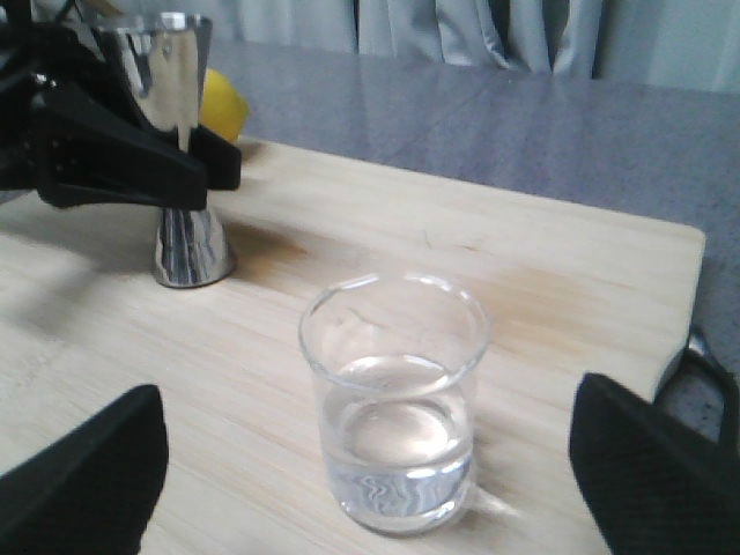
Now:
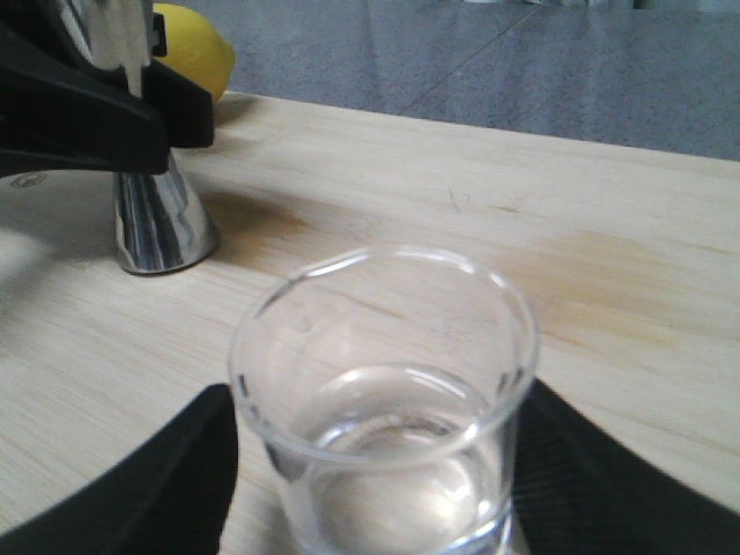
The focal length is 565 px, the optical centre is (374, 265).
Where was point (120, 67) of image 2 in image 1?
[175, 129]
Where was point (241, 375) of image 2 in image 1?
moved
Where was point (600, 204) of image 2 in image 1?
[541, 247]
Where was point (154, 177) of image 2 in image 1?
[190, 212]
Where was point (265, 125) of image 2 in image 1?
[271, 167]
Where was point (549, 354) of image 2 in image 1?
[493, 357]
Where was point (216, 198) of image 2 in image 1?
[233, 228]
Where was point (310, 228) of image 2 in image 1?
[310, 255]
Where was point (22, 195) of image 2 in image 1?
[64, 218]
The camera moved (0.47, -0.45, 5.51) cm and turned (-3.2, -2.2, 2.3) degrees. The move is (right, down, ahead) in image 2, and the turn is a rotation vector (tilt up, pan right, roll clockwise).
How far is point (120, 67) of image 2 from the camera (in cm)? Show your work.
Match in image 1: (175, 129)
Lens distortion: small
Without the rotation = (175, 129) rotated by (3.2, 2.2, -2.3) degrees = (190, 105)
Parallax in x = 190 - 120 = 70 px
Pixels from centre = 190 - 374 = -184 px
Depth = (focal length · move right - pixels from centre · move ahead) / parallax = (565 · 0.47 - (-184) · 5.51) / 70 = (265.55 - (-1013.84)) / 70 = 1279.39 / 70 = 18.3 cm
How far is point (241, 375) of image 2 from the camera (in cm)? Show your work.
Match in image 1: it moved, so can't triangulate
Depth by eye ≈ 16.3 cm
